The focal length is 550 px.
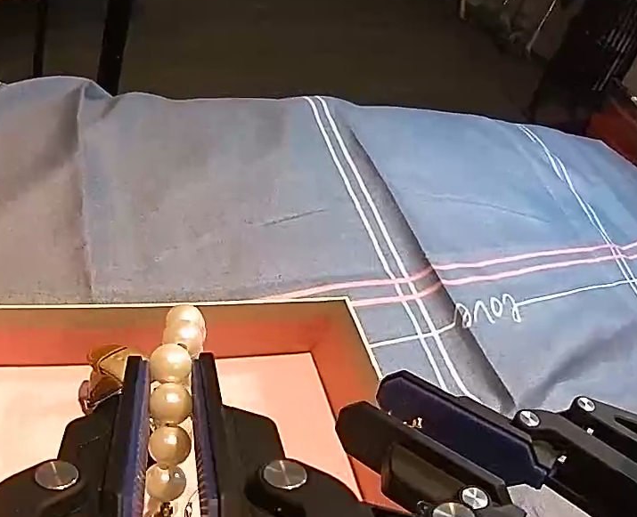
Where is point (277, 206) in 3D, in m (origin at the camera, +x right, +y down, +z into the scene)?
(-0.028, -0.035, 0.375)

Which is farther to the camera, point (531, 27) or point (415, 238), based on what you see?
point (531, 27)

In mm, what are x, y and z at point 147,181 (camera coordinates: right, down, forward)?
(-111, -51, 342)

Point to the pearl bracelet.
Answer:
(173, 386)

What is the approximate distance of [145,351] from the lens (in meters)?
0.256

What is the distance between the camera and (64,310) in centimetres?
21.4

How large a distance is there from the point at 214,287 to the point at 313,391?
83mm

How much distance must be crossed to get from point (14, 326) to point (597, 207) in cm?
59.3

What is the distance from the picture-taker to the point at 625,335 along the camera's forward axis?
0.423m

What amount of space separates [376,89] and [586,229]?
1.310 metres

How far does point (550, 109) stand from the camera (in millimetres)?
2225

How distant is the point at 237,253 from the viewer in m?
0.337

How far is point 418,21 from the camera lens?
239.4 centimetres

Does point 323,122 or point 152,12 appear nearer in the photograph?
point 323,122

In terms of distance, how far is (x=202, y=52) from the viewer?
149.7cm

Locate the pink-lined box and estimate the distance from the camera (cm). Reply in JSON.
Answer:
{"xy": [13, 414], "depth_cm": 21.6}

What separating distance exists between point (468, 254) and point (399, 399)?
268 millimetres

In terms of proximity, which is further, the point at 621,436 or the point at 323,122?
the point at 323,122

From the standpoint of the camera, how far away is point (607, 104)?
2.355 metres
